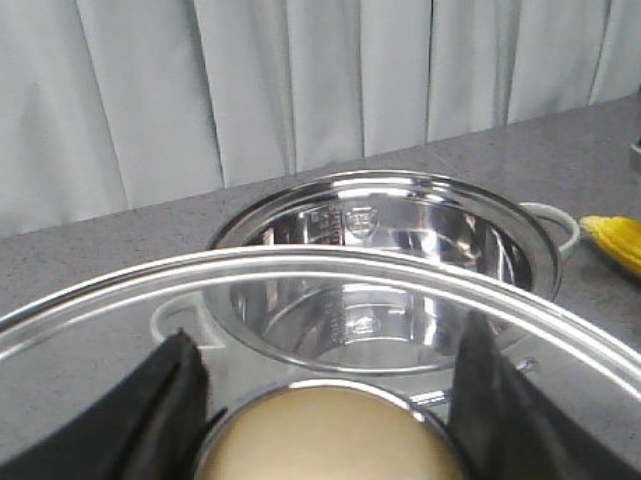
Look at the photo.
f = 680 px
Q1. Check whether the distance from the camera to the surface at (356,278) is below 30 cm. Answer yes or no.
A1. yes

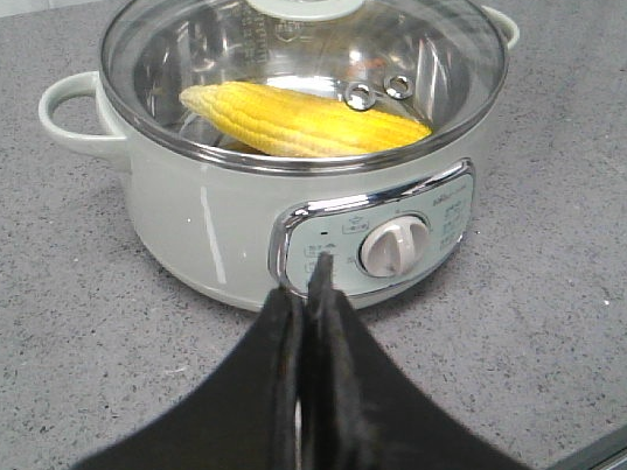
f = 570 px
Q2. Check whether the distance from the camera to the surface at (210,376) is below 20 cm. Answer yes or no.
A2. yes

